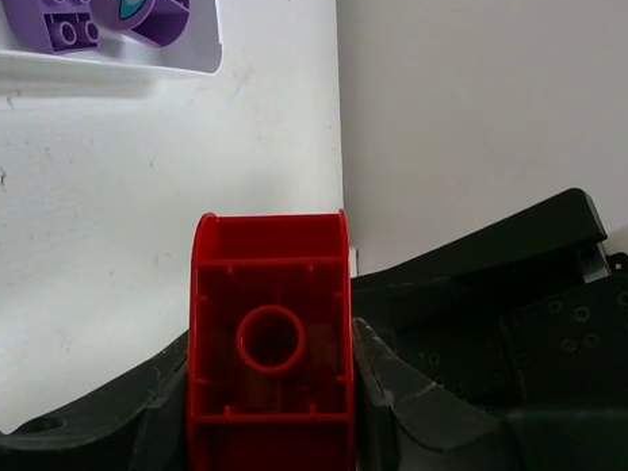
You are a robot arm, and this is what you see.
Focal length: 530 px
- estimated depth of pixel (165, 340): 35 centimetres
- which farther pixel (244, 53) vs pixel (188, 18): Pixel (244, 53)
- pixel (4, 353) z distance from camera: 23 centimetres
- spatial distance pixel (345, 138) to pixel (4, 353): 61 centimetres
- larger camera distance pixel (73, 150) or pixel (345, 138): Pixel (345, 138)
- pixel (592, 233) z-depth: 19 centimetres
